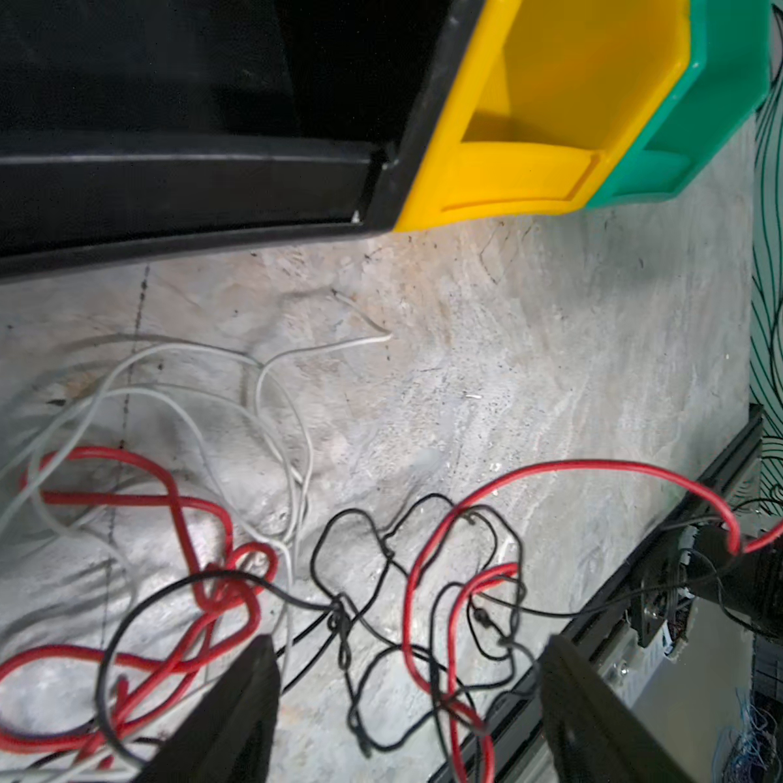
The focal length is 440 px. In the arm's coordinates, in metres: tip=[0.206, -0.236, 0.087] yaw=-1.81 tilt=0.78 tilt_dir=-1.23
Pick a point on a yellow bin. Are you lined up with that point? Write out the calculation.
Yellow bin: pixel (571, 69)
Spot straight below the gripper: (261, 546)
Error right in the picture ≈ 0.128 m
Error up in the picture ≈ 0.179 m
Picture right, in the arm's axes = (cos(yaw), sin(yaw)) = (cos(-1.81), sin(-1.81)) = (-0.237, -0.972)
Picture up, in the arm's axes = (-sin(yaw), cos(yaw)) = (0.972, -0.237)
Move = error right × picture right + error up × picture up = 0.128 × (-0.237, -0.972) + 0.179 × (0.972, -0.237) = (0.144, -0.167) m
Target = tip + move = (0.206, -0.236) + (0.144, -0.167) = (0.350, -0.403) m
Distance to move = √(0.144² + (-0.167)²) = 0.221 m
Lined up (within 0.02 m)? 0.221 ≥ 0.02, so no
